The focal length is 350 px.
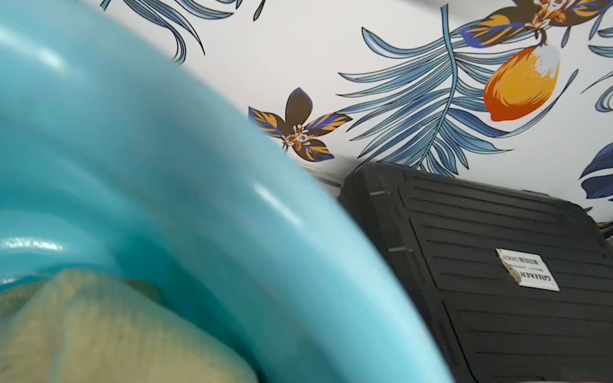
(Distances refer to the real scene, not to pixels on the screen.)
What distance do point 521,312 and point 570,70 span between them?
246mm

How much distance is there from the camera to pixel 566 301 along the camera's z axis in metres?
0.415

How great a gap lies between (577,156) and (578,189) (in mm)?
68

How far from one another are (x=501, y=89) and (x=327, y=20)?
8.49 inches

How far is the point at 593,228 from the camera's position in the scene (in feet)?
1.783

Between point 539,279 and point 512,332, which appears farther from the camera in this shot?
point 539,279

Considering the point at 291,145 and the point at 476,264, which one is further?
the point at 291,145

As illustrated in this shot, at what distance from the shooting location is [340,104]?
0.449 m

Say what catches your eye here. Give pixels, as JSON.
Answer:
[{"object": "cloth", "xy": [115, 359]}]

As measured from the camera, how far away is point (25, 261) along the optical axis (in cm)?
8.6

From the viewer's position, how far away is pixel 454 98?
0.448 m

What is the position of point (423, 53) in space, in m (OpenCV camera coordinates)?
(0.121, -0.138, 0.406)

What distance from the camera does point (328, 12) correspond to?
0.370 metres

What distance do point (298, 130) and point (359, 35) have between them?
0.135m

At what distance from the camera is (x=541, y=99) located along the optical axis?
0.454 meters

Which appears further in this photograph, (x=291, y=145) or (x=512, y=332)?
(x=291, y=145)

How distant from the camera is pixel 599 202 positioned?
0.581 meters

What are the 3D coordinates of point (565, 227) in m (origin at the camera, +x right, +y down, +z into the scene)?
(0.329, 0.046, 0.514)
